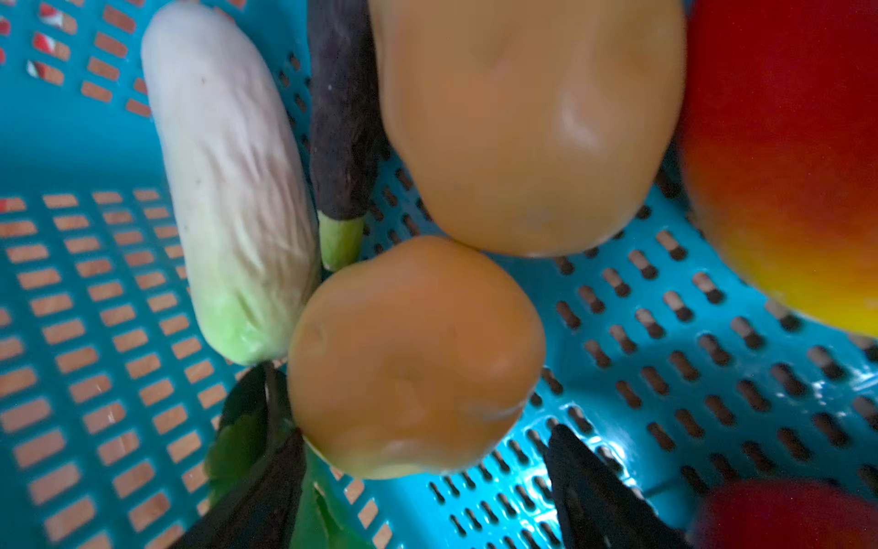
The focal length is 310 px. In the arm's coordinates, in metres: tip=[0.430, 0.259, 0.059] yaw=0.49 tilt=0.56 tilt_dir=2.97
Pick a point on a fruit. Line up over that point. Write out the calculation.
Fruit: at (778, 121)
Going straight down, the gripper lands at: (425, 440)
Gap right in the picture ≈ 0.068 m
Gap up in the picture ≈ 0.078 m
Picture right, in the arm's axes = (cos(yaw), sin(yaw)) = (cos(0.49), sin(0.49)) = (0.882, 0.471)
Picture up, in the arm's axes = (-sin(yaw), cos(yaw)) = (-0.471, 0.882)
Move = gap right × picture right + gap up × picture up = 0.068 × (0.882, 0.471) + 0.078 × (-0.471, 0.882) = (0.023, 0.101) m
New position = tip + move = (0.430, 0.259) + (0.023, 0.101) = (0.453, 0.360) m
Length of the move = √(0.023² + 0.101²) = 0.104 m
Lined up to begin with (within 0.02 m)? 0.104 ≥ 0.02, so no
